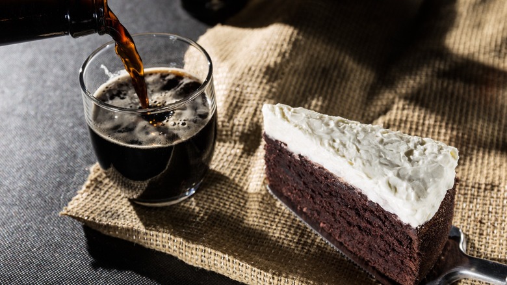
the white whipped cream topping at (x=370, y=159) depth (from camera)	18.1 inches
measured distance the glass of dark beer at (x=157, y=129) to the white whipped cream topping at (x=370, y=159)	4.9 inches
d(the surface at (x=82, y=239), the glass base at (x=167, y=200))	2.3 inches
the glass of dark beer at (x=157, y=129) depth from viewpoint	19.0 inches
measured depth of the glass base at (x=167, y=200)	20.8 inches
